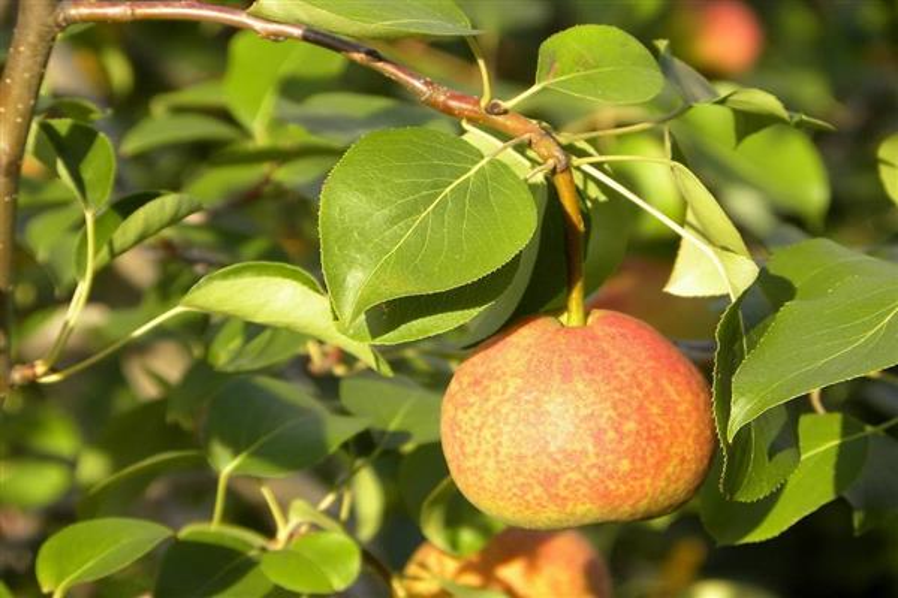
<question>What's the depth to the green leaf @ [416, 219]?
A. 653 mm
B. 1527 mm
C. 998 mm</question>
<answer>A.</answer>
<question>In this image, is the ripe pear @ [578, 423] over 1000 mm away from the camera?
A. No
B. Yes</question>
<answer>A.</answer>
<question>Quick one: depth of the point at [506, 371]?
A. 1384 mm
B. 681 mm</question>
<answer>B.</answer>
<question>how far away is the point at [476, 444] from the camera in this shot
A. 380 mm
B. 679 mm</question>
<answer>B.</answer>
